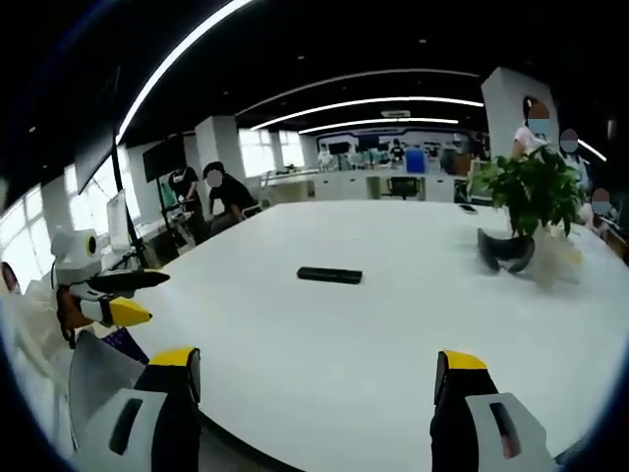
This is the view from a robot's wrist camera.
Range to the surface at (x=345, y=400)?
[a] 0.02 m
[b] 0.21 m
[c] 0.09 m
[d] 0.04 m
b

Do you think the surface at (x=412, y=190) or the surface at (x=393, y=159) is closer to the camera?
[a] the surface at (x=393, y=159)
[b] the surface at (x=412, y=190)
b

What's the depth of the surface at (x=245, y=343) in this frame?
[a] 0.31 m
[b] 0.53 m
[c] 0.19 m
a

Do you think the surface at (x=285, y=400) or the surface at (x=331, y=147) is closer to the camera?
[a] the surface at (x=331, y=147)
[b] the surface at (x=285, y=400)
b

Measure the surface at (x=285, y=400) to the surface at (x=245, y=343), straight line.
[a] 0.13 m
[b] 0.07 m
a

how far apart the surface at (x=393, y=159) and the surface at (x=331, y=147)
[a] 0.91 m
[b] 1.61 m
b

Find the depth of the surface at (x=175, y=204).
[a] 0.49 m
[b] 1.69 m
[c] 0.91 m
b

